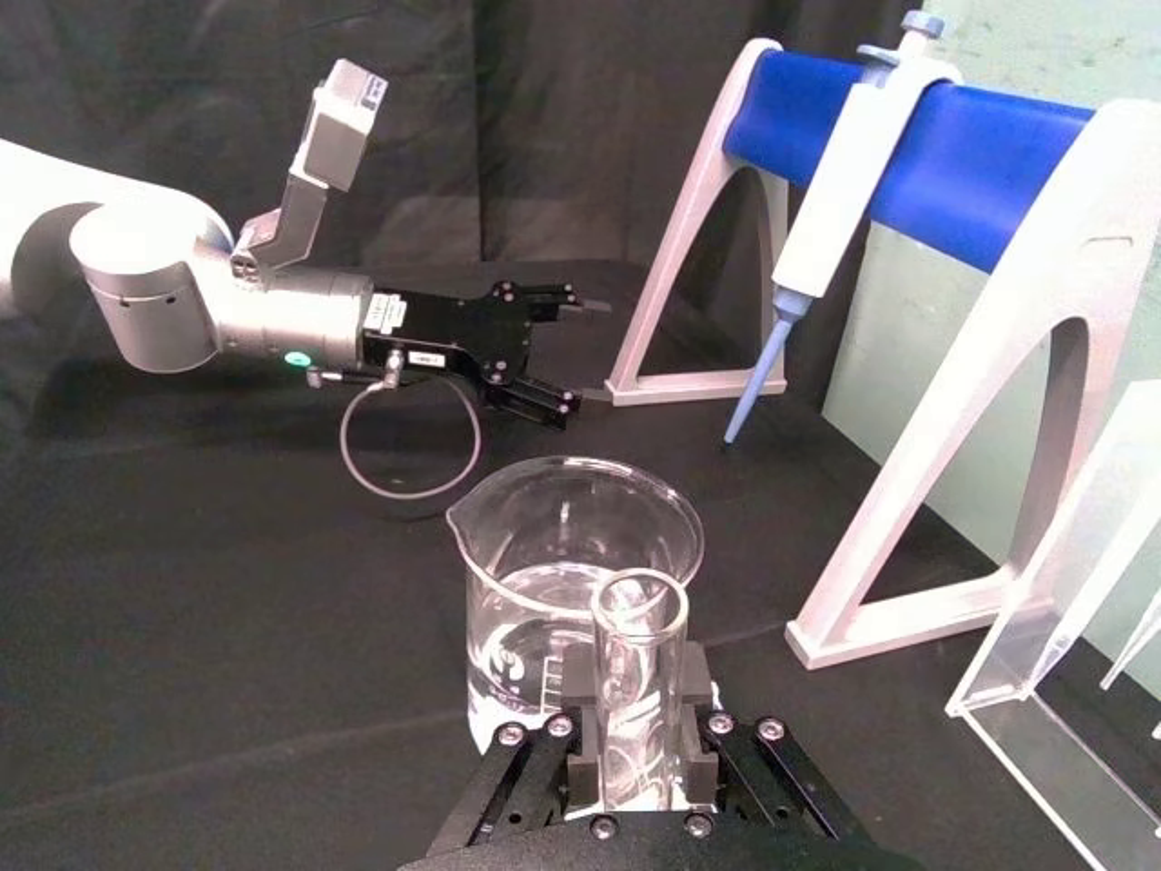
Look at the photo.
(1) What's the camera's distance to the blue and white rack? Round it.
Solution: I'd say 27 centimeters.
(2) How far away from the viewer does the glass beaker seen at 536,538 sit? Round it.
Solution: Approximately 31 centimeters.
